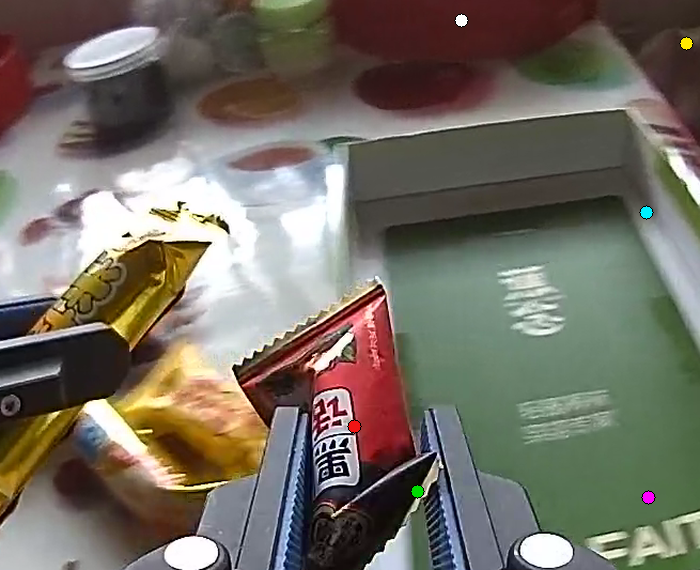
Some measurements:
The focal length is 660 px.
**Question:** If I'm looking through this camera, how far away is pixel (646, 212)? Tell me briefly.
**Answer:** The image puts pixel (646, 212) at a depth of 28.8 centimeters.

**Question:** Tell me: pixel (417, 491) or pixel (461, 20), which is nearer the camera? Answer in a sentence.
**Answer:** In the depth comparison of pixel (417, 491) and pixel (461, 20), the closer one is pixel (417, 491).

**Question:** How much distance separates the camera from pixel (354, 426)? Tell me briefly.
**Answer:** From the lens, pixel (354, 426) is about 11.3 centimeters away.

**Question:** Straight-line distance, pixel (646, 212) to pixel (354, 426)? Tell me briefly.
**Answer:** The distance of pixel (646, 212) from pixel (354, 426) is about 23.1 centimeters.

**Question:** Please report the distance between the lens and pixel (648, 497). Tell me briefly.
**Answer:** Along the camera's viewing axis, pixel (648, 497) is 18.8 centimeters out.

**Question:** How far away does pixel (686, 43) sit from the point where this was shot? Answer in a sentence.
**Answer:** From the look of it, pixel (686, 43) is 57.8 centimeters from the camera.

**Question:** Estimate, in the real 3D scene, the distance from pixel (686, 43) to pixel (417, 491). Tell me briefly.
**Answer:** Between pixel (686, 43) and pixel (417, 491), the distance is 64.5 centimeters.

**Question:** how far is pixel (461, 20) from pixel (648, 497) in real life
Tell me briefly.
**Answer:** The straight-line distance between pixel (648, 497) and pixel (461, 20) is 34.7 centimeters.

